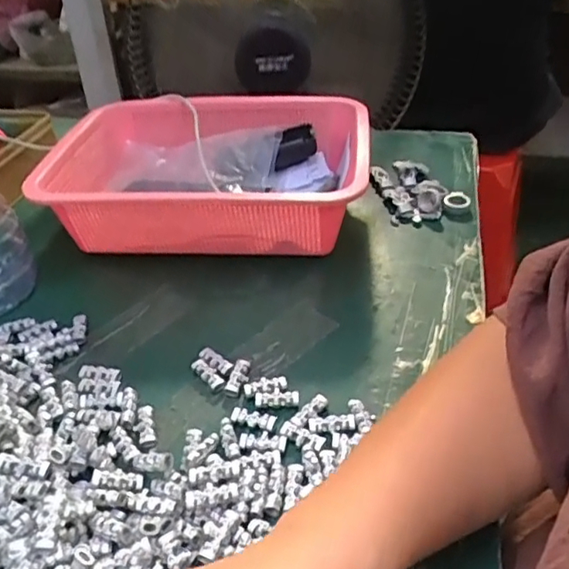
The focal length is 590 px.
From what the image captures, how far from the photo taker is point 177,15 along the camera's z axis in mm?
704

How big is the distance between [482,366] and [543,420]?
0.054 m

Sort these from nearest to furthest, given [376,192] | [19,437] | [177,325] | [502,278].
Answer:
[19,437] → [177,325] → [376,192] → [502,278]

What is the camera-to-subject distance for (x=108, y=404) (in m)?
0.403

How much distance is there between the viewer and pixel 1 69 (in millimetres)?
1780

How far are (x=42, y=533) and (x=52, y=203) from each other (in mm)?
288

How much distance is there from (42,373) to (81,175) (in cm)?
23.1

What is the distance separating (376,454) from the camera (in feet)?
0.924

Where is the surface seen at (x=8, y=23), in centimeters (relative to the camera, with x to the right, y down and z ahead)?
(-78.5, -74.3, 166.9)

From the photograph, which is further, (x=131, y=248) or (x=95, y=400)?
(x=131, y=248)

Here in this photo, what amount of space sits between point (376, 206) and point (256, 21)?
0.322 m

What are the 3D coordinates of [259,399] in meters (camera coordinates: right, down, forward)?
(-0.017, 0.078, 0.400)

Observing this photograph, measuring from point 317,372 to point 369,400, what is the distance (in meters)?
0.044

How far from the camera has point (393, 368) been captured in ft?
1.394

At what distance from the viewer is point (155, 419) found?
0.394m

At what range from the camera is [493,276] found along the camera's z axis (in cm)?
146.6

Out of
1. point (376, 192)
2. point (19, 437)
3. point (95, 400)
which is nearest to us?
point (19, 437)

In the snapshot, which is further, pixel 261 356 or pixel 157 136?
pixel 157 136

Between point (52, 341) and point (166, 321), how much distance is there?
0.088 metres

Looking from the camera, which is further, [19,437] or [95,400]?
[95,400]

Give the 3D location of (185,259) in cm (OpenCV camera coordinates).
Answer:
(-9.2, -2.3, 54.5)

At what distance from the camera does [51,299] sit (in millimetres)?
502

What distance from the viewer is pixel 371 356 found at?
43.6cm
